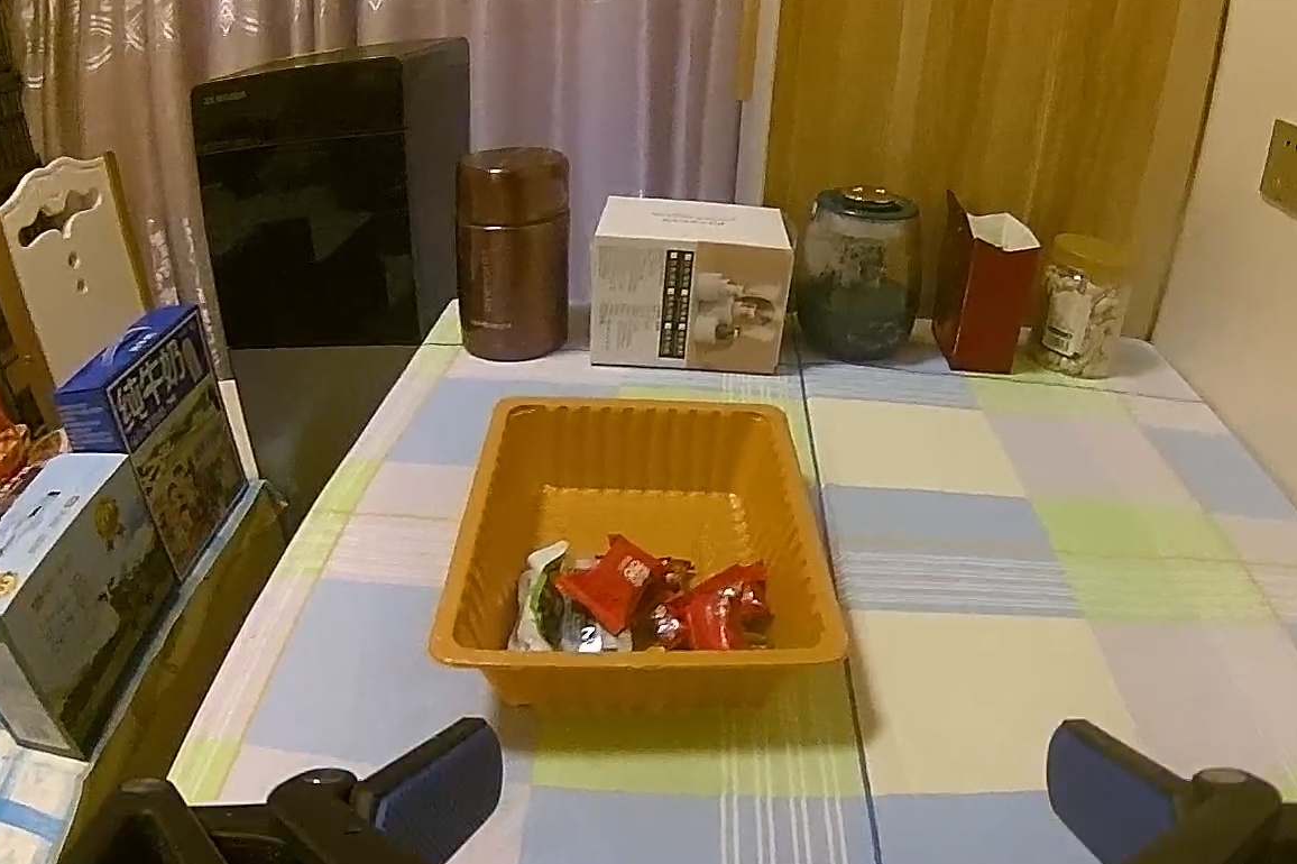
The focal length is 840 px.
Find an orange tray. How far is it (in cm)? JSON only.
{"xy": [707, 484], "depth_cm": 63.2}
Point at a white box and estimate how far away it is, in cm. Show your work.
Position in the image: (688, 281)
Opposite edges: (592, 279), (788, 290)
Apparent size = sqrt((788 - 592)**2 + (290 - 279)**2) = 196 px
True size ~ 18.1 cm
Depth = focal length * true size / apparent size = 840 * 18.1 / 196 = 77.6 cm
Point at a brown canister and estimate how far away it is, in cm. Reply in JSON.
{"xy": [507, 190], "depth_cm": 69.5}
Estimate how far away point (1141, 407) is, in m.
0.82
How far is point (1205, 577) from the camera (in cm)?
59.5
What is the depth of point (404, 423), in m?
0.67
